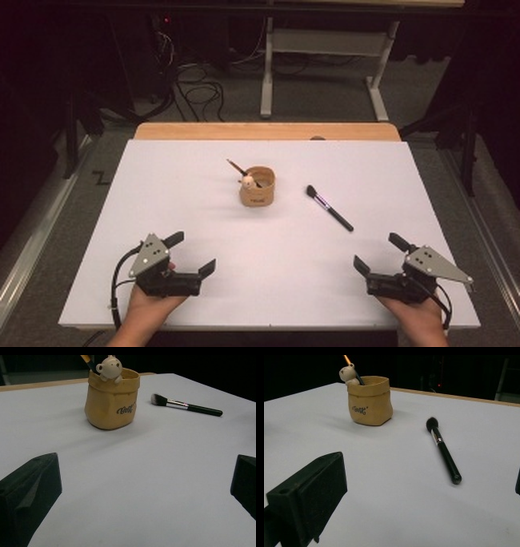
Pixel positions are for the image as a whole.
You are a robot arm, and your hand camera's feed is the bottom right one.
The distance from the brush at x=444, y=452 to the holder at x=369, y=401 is 166 millimetres.
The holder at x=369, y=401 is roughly 77 millimetres across.
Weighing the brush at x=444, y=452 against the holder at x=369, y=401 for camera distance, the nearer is the brush.
